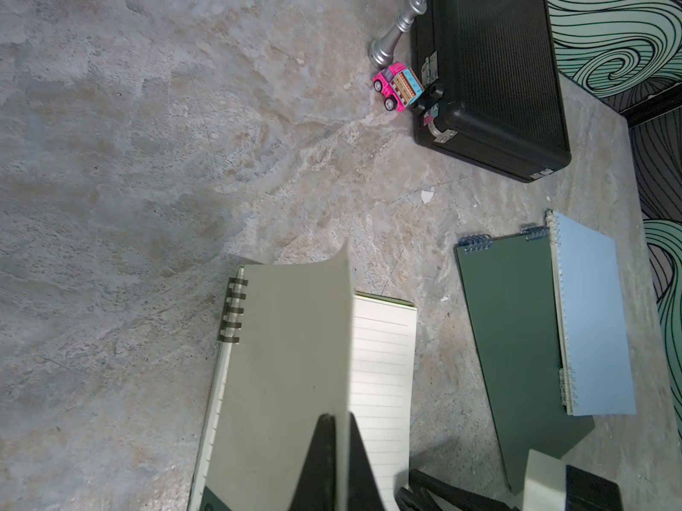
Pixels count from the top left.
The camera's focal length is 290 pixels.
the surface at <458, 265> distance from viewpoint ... 13.4 in
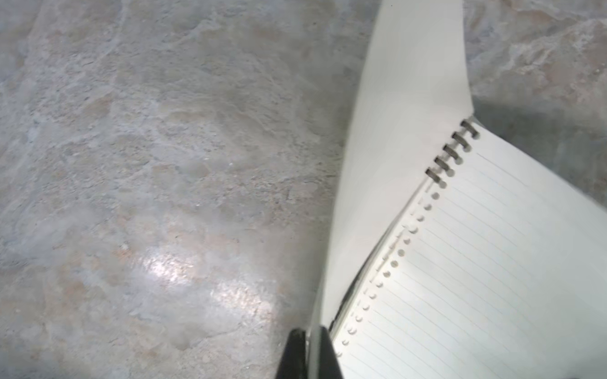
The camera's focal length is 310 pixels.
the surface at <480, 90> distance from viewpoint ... 9.3 in
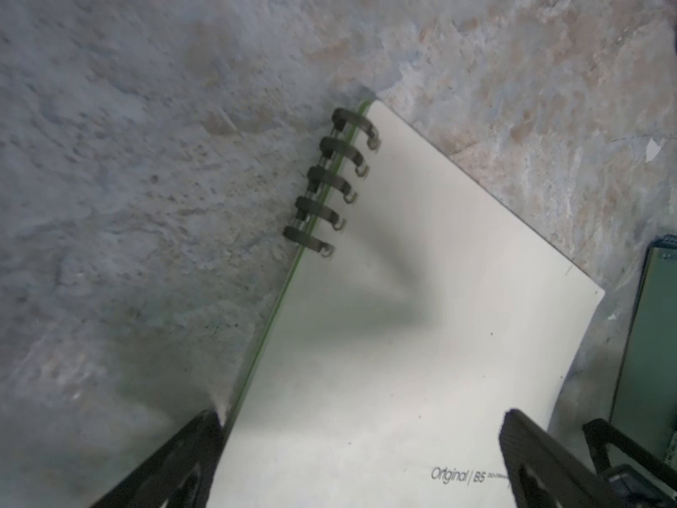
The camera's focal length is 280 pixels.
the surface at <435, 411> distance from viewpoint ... 5.4 in
